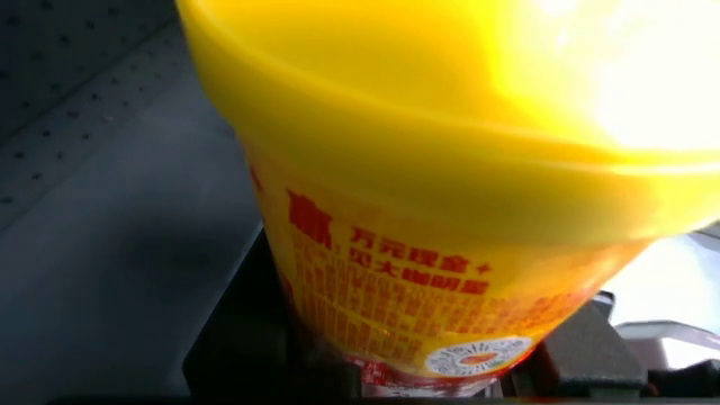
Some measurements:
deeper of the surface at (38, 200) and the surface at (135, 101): The surface at (135, 101)
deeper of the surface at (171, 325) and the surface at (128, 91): The surface at (128, 91)
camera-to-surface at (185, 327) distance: 26.4 centimetres
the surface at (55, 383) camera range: 22.5 centimetres
